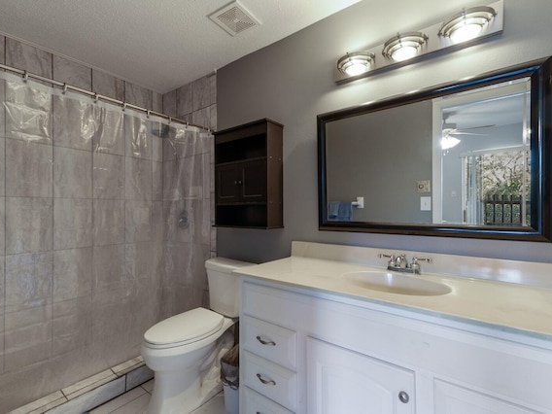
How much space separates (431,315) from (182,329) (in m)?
1.27

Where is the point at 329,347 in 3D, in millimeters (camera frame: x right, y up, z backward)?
(200, -517, -957)

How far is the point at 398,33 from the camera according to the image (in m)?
1.26

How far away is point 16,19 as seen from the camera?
1.57m

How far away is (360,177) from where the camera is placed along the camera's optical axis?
145 centimetres

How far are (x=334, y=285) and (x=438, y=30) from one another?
1.23 m

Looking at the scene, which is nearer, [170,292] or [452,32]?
[452,32]

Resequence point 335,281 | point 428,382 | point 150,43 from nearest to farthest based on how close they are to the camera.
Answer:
point 428,382 → point 335,281 → point 150,43

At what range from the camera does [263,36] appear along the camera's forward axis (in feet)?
5.68

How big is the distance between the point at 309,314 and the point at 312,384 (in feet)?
0.87

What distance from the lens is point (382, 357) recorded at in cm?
85

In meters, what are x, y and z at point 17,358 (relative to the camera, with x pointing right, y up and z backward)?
(-1.48, -0.87, -1.53)

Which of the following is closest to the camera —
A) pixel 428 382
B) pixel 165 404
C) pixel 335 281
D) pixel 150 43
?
pixel 428 382

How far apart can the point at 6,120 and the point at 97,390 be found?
1.67 m

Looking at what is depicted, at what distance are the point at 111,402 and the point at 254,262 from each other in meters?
1.21

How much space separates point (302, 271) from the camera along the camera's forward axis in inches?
49.2

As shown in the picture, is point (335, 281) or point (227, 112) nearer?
point (335, 281)

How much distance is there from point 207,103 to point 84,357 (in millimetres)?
2044

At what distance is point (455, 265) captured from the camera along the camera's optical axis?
1.13m

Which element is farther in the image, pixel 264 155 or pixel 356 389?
pixel 264 155

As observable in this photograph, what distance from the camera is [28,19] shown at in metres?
1.56

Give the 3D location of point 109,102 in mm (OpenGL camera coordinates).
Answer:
(-1117, 703, -1776)

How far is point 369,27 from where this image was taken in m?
1.40
